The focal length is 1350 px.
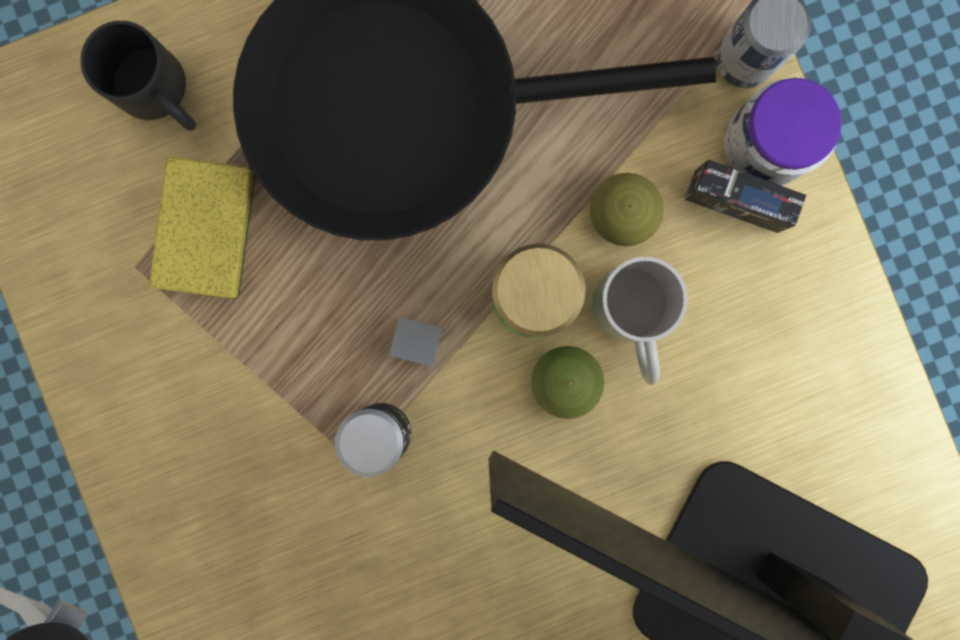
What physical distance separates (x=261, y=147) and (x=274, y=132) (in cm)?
2.8

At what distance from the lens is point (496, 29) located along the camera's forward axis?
1143 mm

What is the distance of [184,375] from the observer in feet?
3.886

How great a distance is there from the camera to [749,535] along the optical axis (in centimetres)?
117.0

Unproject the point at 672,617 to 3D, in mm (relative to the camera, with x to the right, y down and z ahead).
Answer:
(166, 257, 1169)

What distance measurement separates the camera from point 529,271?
1073mm

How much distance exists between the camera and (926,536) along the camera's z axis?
1.180 metres

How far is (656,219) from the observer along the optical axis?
1.137 metres

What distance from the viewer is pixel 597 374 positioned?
1.137 meters

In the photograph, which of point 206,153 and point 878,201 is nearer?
point 206,153

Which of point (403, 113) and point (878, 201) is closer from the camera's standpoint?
point (403, 113)

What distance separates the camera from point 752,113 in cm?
107.9

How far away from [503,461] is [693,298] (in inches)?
11.09

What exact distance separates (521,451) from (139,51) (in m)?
0.485

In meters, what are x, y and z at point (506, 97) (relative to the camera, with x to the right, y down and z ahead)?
(0.023, -0.189, 1.151)

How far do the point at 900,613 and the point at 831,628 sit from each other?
274 millimetres

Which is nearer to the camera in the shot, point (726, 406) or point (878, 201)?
point (726, 406)

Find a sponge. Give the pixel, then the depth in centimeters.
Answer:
[202, 227], 115.9 centimeters

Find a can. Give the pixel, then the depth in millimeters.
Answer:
(762, 41), 1053 millimeters
